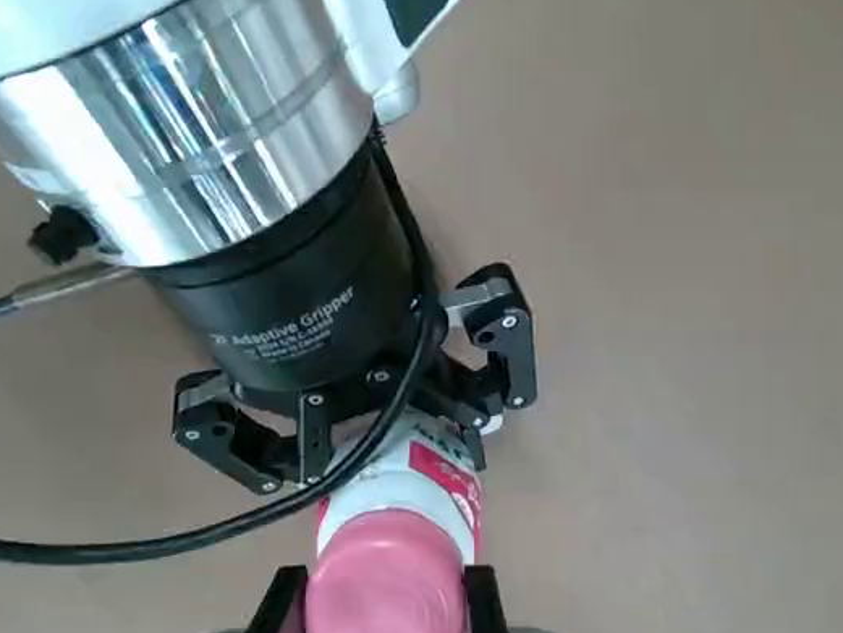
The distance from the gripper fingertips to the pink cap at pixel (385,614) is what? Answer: The fingertips are 0.009 m from the pink cap at pixel (385,614).
